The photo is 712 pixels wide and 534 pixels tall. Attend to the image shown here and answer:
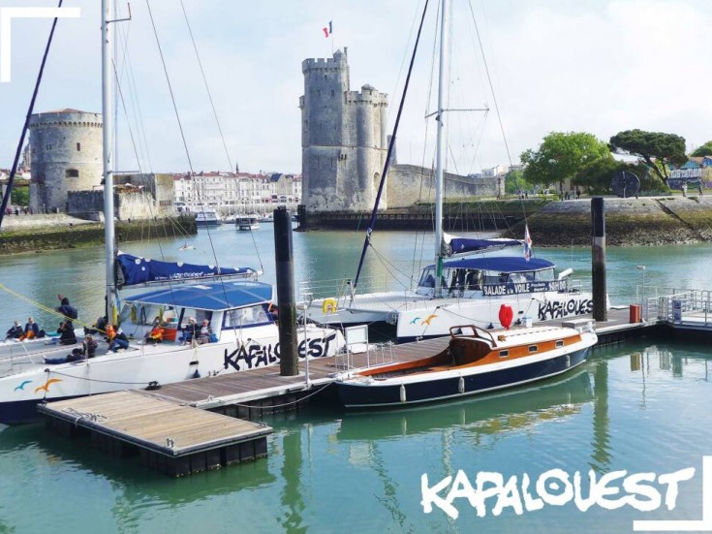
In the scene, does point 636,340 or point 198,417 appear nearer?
point 198,417

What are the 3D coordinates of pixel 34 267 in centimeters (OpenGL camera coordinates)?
(-1807, -6, -4926)

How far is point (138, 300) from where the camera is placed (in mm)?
17080

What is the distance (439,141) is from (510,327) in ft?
17.3

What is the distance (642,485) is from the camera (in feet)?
38.9

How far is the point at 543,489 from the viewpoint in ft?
38.7

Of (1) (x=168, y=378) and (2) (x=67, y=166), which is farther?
(2) (x=67, y=166)

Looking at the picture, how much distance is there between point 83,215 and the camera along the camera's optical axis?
70.9 m

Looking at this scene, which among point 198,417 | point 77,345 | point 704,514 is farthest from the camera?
point 77,345

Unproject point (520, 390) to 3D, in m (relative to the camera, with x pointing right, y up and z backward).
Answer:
(3.21, -2.40, -17.06)

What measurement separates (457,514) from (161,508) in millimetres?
3842

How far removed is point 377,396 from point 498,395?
2.64 m

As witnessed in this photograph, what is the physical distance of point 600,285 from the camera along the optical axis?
21825mm

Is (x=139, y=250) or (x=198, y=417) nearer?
(x=198, y=417)

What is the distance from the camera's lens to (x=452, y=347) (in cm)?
1662

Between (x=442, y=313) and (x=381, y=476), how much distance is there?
8434 mm

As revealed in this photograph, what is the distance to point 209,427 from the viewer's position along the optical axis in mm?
12853

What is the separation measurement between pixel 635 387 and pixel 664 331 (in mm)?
5030

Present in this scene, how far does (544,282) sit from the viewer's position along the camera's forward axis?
22.8 meters

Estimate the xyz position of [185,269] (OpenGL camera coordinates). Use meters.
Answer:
(-3.51, -0.06, -18.06)

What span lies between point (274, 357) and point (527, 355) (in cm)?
493

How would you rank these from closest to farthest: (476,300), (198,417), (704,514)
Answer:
1. (704,514)
2. (198,417)
3. (476,300)

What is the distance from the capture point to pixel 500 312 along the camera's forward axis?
17.9 metres
